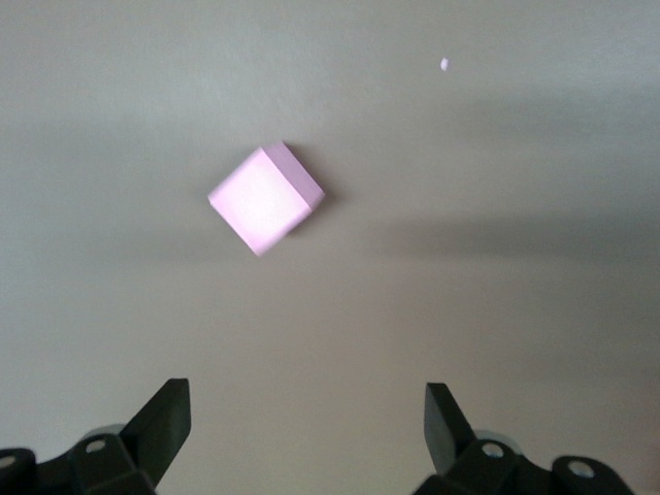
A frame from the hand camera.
Which is at a greater distance from the camera, point (565,421) or point (562,61)?

Point (565,421).

What is the distance between the camera and point (146,203)?

16 inches.

Depth-wise, which is further back, point (34,446) or point (599,357)?

Point (34,446).

What's the distance to point (366,216) from the camera position?

15 inches.

What's the range from the camera to point (89,220)?

16 inches.

